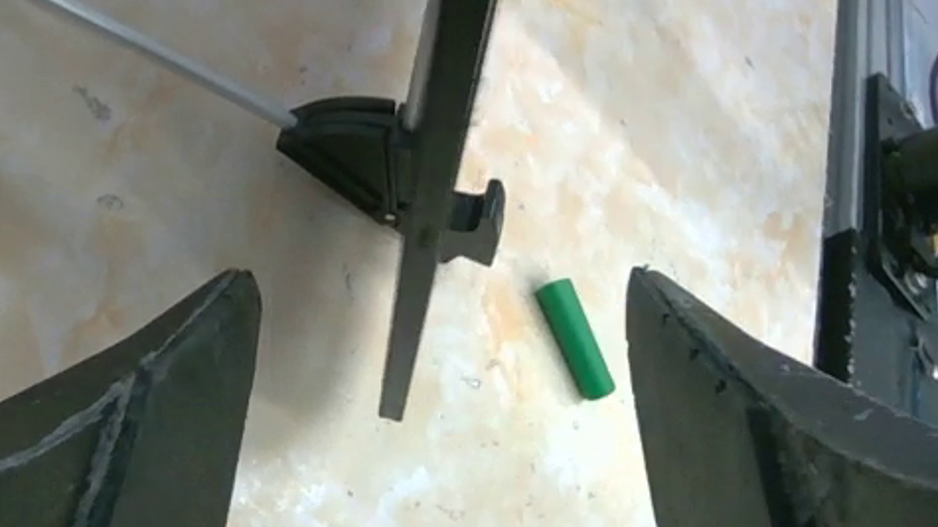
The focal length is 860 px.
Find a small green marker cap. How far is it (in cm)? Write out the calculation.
Position in the image: (557, 295)
Edge pixels: (550, 282), (602, 396)
Size in pixels = √((602 - 550)² + (396 - 282)²) = 125 px
Real size ≈ 4.1 cm
Depth = focal length × real size / size in pixels = 860 × 4.1 / 125 = 28.2 cm
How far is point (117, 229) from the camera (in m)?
0.198
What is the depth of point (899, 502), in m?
0.061
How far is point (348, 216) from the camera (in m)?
0.247
